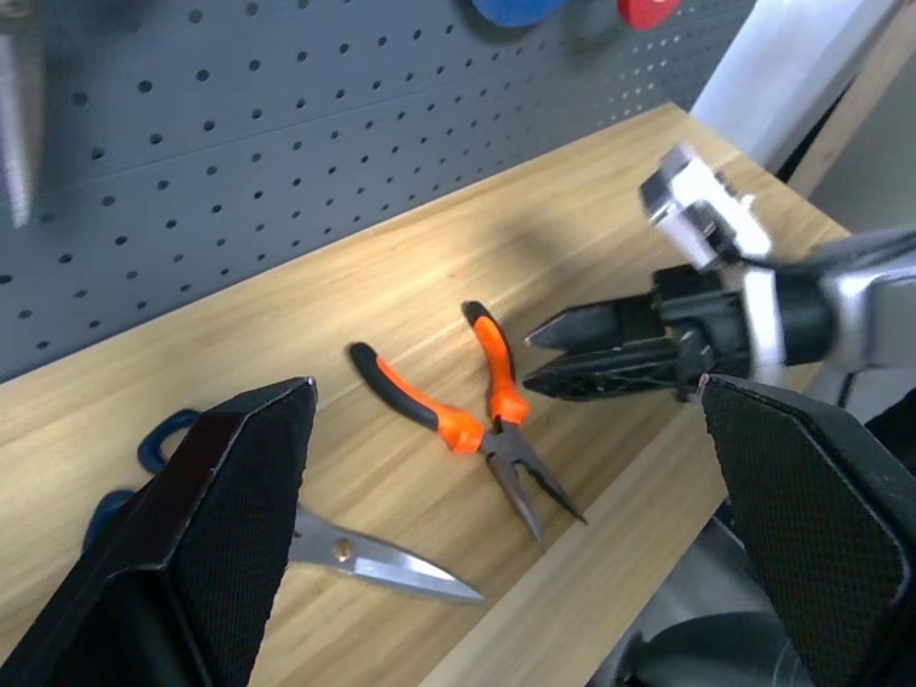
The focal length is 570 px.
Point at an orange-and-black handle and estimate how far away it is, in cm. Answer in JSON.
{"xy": [455, 425], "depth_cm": 31.7}
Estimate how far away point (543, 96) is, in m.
0.439
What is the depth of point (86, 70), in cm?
20.8
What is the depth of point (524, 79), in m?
0.405
